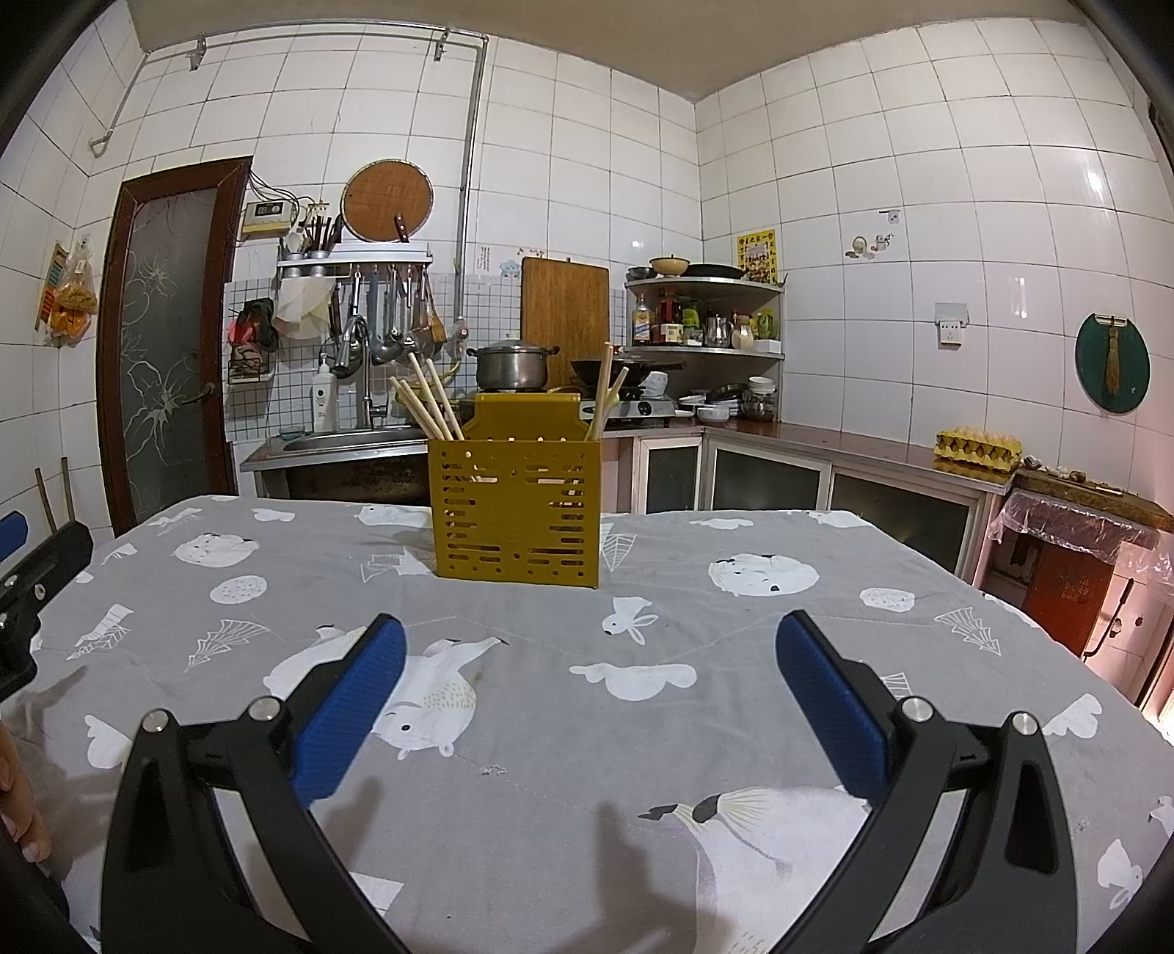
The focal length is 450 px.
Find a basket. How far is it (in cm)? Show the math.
Position in the image: (515, 492)
Edges: (430, 488), (599, 490)
Size in the image = sqrt((599 - 430)^2 + (490 - 488)^2) = 169 px
Actual size ≈ 15.0 cm
Distance = focal length * actual size / size in the image = 450 * 15.0 / 169 = 39.9 cm
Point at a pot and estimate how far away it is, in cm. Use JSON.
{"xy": [507, 365], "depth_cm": 143.0}
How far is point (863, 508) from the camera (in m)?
1.171
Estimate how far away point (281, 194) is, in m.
1.150
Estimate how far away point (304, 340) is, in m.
1.372
